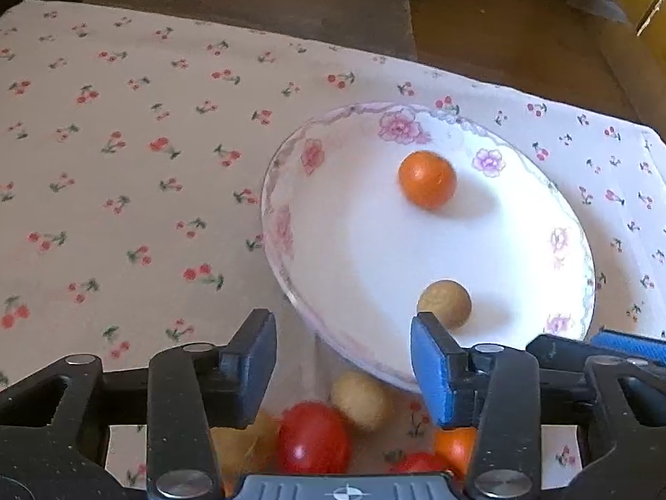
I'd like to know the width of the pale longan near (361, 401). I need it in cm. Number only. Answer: 2.8
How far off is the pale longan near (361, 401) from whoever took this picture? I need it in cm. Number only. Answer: 21.1
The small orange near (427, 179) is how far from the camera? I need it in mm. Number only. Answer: 295
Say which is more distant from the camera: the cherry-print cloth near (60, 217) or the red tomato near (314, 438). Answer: cherry-print cloth
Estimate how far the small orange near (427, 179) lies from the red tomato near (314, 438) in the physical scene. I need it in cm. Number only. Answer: 15.5
